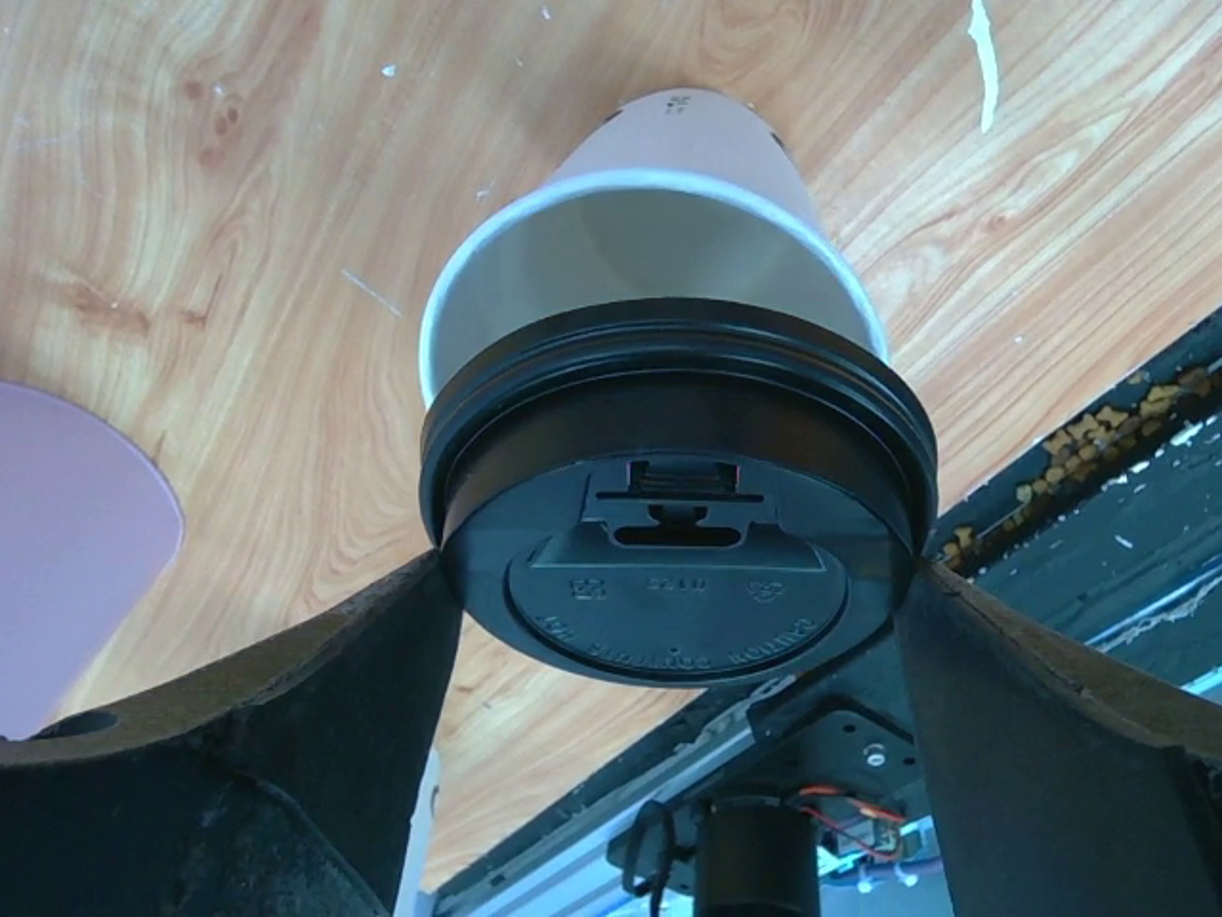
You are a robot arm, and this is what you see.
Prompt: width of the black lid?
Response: approx. 8.0 cm

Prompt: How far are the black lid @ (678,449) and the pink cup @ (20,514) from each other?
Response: approx. 27.7 cm

